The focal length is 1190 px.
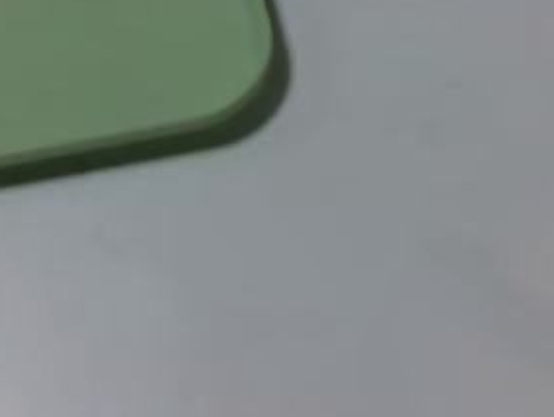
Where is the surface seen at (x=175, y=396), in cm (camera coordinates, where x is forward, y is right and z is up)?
(33.8, -2.8, -5.2)

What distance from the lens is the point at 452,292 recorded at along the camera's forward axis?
352 mm

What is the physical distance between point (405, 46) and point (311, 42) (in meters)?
0.030

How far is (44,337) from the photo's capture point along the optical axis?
0.346m

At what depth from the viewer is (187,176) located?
1.204 ft

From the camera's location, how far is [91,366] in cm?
34.3

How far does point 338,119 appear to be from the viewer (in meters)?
0.376

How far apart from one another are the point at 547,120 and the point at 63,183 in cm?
15.1

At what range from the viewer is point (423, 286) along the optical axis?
1.157ft

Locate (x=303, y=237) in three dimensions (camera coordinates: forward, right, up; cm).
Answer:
(35.9, 0.8, -0.8)

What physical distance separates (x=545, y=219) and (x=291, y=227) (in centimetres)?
7.5

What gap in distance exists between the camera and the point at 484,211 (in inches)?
14.30

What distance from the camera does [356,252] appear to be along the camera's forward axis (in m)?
0.357

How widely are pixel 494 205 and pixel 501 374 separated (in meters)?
0.052

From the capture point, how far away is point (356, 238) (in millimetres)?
359

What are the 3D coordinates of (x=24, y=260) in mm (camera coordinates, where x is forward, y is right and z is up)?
(356, -75, -16)

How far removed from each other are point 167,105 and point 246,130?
2.6 centimetres

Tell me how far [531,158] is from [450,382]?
0.250ft
